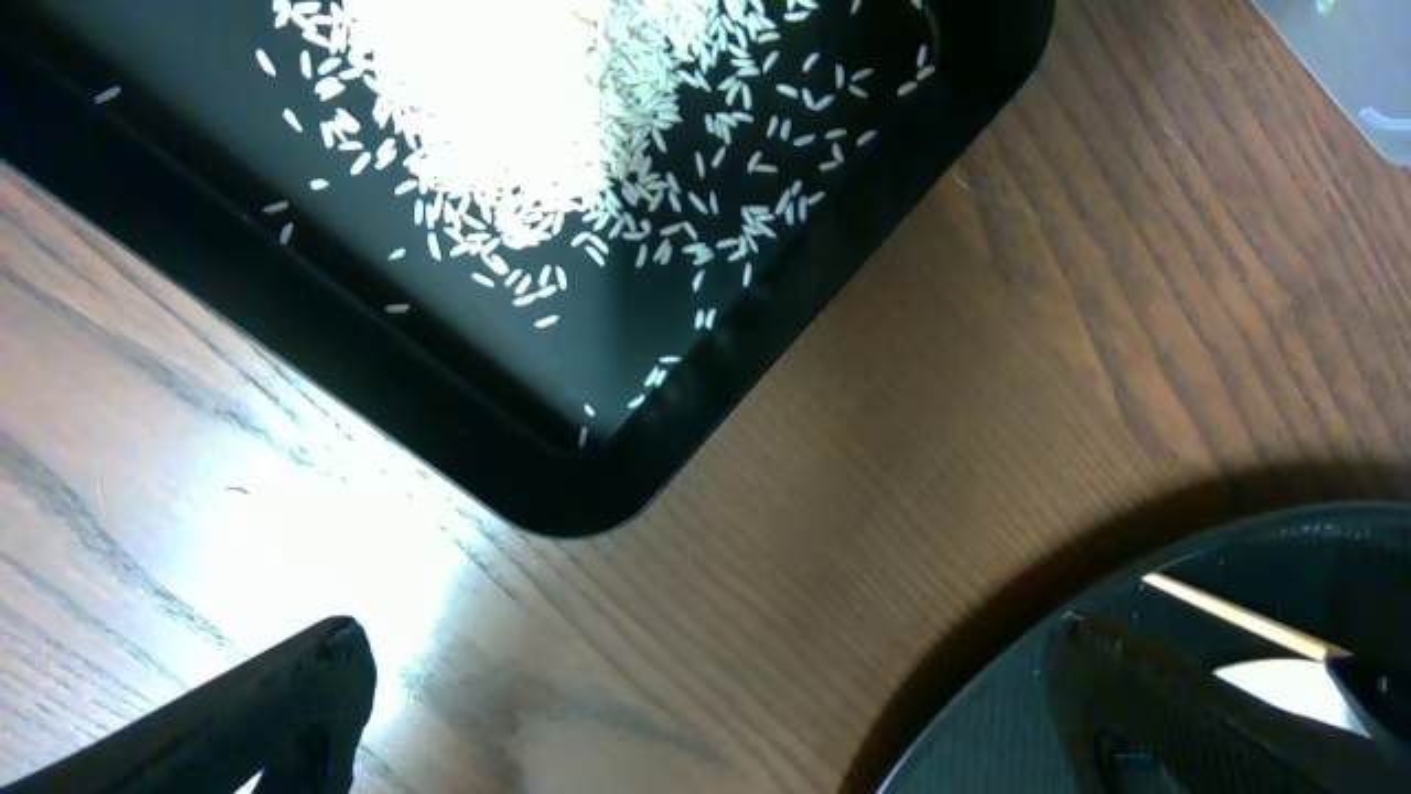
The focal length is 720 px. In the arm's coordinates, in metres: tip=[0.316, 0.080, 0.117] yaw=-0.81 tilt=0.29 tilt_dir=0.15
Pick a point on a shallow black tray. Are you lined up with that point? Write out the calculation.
Shallow black tray: pixel (453, 382)
Going straight down, the gripper lands at: (642, 435)
Gap right in the picture ≈ -0.052 m
Gap up in the picture ≈ 0.014 m
Picture right, in the arm's axes = (cos(yaw), sin(yaw)) = (cos(-0.81), sin(-0.81)) = (0.689, -0.724)
Picture up, in the arm's axes = (-sin(yaw), cos(yaw)) = (0.724, 0.689)
Move = gap right * picture right + gap up * picture up = -0.052 * (0.689, -0.724) + 0.014 * (0.724, 0.689) = (-0.026, 0.047) m
Target = tip + move = (0.316, 0.080) + (-0.026, 0.047) = (0.290, 0.127) m
Length of the move = sqrt((-0.026)^2 + 0.047^2) = 0.054 m
Lined up (within 0.02 m)? 0.054 >= 0.02, so no
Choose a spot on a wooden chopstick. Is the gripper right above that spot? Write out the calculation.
Wooden chopstick: pixel (1315, 649)
Going straight down, the gripper lands at: (642, 435)
Gap right in the picture ≈ 0.256 m
Gap up in the picture ≈ -0.098 m
Picture right, in the arm's axes = (cos(yaw), sin(yaw)) = (cos(-0.81), sin(-0.81)) = (0.689, -0.724)
Picture up, in the arm's axes = (-sin(yaw), cos(yaw)) = (0.724, 0.689)
Move = gap right * picture right + gap up * picture up = 0.256 * (0.689, -0.724) + (-0.098) * (0.724, 0.689) = (0.105, -0.253) m
Target = tip + move = (0.316, 0.080) + (0.105, -0.253) = (0.421, -0.173) m
Length of the move = sqrt(0.105^2 + (-0.253)^2) = 0.274 m
Lined up (within 0.02 m)? 0.274 >= 0.02, so no
